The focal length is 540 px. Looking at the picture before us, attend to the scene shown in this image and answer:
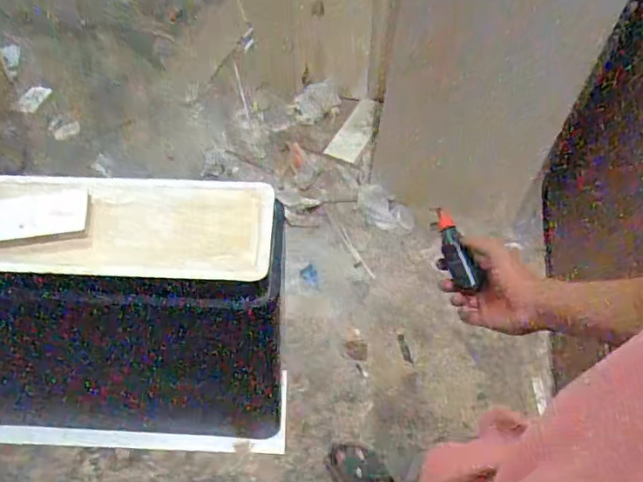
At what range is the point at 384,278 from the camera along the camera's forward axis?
1719 millimetres

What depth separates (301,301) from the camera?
1.589 meters

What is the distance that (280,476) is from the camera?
4.298ft

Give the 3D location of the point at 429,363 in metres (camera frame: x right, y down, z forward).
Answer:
(0.300, 0.342, 1.525)

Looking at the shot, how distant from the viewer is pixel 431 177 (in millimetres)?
1784

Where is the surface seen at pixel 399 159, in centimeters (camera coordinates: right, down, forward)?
(25.3, -26.6, 177.6)

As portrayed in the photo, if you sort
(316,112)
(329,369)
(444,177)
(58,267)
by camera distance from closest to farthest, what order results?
(58,267)
(329,369)
(444,177)
(316,112)

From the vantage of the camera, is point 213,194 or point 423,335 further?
point 423,335

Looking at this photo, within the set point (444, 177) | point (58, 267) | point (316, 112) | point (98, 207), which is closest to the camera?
point (58, 267)

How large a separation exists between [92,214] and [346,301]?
3.006ft

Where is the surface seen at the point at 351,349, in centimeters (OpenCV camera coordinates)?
(8.3, 30.4, 152.6)

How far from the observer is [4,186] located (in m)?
0.910

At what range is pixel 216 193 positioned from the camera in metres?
0.937

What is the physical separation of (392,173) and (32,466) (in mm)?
1338

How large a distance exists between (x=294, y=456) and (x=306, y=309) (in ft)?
1.340

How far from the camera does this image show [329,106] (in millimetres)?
2148

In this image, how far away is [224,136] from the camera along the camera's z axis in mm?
2189

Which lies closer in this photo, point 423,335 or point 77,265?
point 77,265

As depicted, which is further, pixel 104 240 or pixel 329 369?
pixel 329 369

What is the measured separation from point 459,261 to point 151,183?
21.12 inches

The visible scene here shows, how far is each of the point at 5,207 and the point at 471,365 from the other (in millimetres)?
1218

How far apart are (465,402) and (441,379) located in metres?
0.083

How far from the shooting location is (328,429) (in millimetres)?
1388
